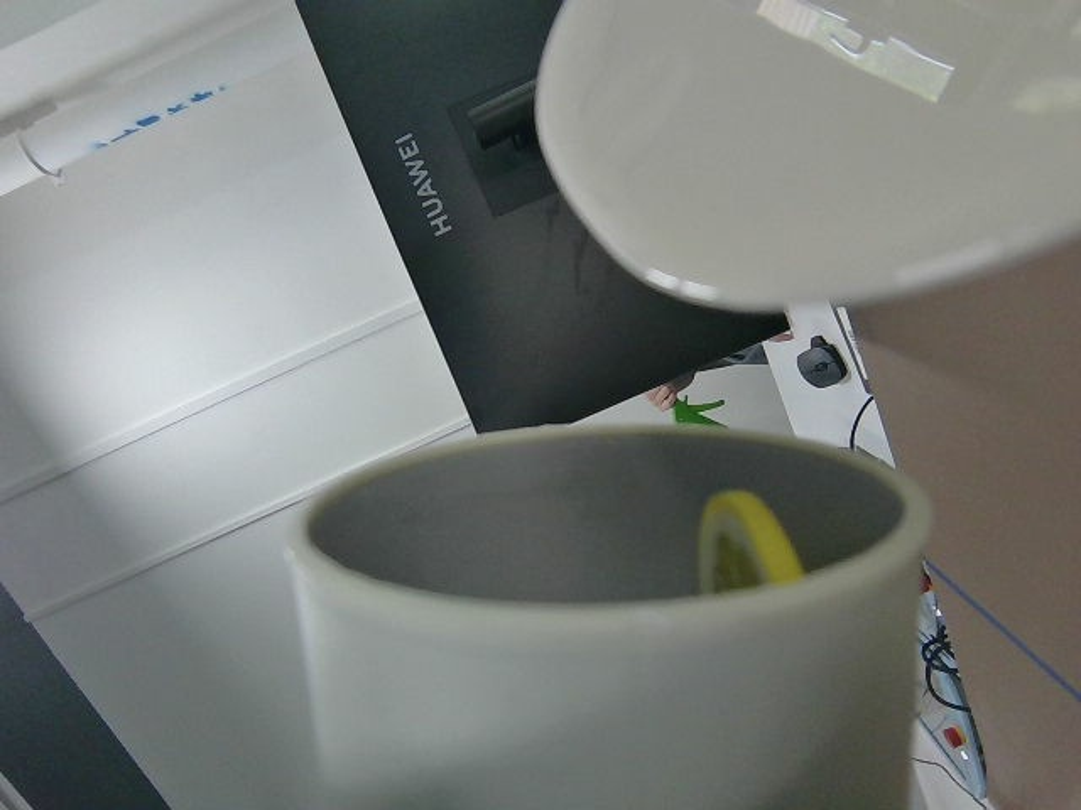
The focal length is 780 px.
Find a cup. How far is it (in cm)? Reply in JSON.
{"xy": [516, 648], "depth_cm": 7.8}
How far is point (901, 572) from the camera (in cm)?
9.5
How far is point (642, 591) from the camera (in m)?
0.151
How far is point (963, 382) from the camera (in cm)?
53.4
